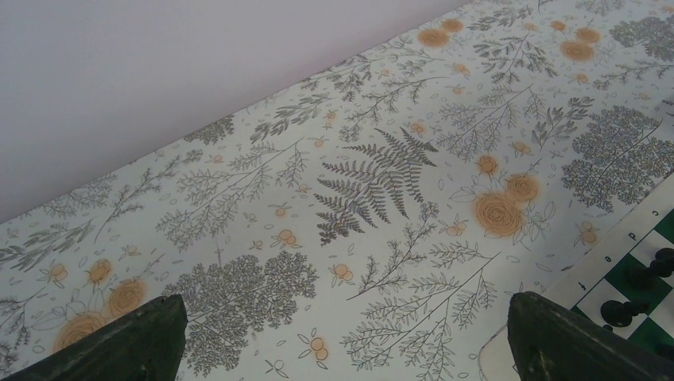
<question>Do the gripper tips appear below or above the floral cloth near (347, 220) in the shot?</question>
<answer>below</answer>
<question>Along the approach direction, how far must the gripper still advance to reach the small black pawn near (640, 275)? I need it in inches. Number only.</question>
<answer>5.9</answer>
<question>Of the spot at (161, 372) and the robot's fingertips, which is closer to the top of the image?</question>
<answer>the robot's fingertips</answer>
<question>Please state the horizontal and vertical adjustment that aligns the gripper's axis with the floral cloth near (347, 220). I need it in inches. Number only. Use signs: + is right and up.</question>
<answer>0.2, -3.4</answer>
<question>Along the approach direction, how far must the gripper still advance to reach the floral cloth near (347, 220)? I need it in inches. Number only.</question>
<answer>8.0</answer>
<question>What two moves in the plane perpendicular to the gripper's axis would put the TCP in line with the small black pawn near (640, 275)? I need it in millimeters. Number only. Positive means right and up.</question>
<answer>238, -106</answer>
